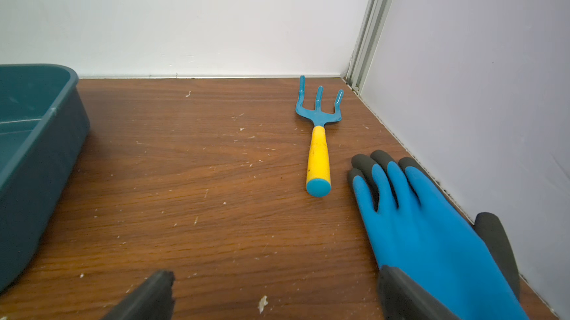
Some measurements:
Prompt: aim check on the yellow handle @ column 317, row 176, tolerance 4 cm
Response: No.

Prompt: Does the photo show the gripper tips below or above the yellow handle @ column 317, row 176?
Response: Below.

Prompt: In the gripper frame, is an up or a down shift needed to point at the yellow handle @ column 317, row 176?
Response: Down.

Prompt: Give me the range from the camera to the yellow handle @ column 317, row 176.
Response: 23.2 cm.

